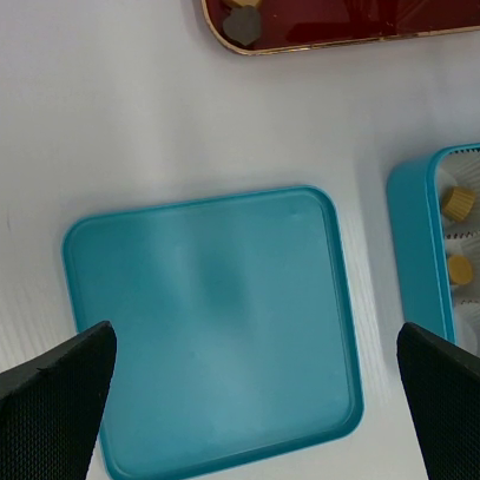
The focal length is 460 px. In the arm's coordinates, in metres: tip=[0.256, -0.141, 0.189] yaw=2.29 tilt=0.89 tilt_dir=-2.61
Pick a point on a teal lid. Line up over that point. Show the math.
Teal lid: pixel (212, 335)
Spot straight below the gripper: (202, 302)
Gap right in the image: about 0.007 m
Gap up in the image: about -0.022 m
Image right, in the arm's axes = (cos(yaw), sin(yaw)) = (cos(2.29), sin(2.29)) = (-0.659, 0.752)
Image up, in the arm's axes = (-sin(yaw), cos(yaw)) = (-0.752, -0.659)
Move = gap right * image right + gap up * image up = 0.007 * (-0.659, 0.752) + (-0.022) * (-0.752, -0.659) = (0.012, 0.020) m
New position = tip + move = (0.256, -0.141) + (0.012, 0.020) = (0.268, -0.121) m
Distance to move = sqrt(0.012^2 + 0.020^2) = 0.023 m
Lined up before moving (within 0.02 m)? 0.023 >= 0.02, so no
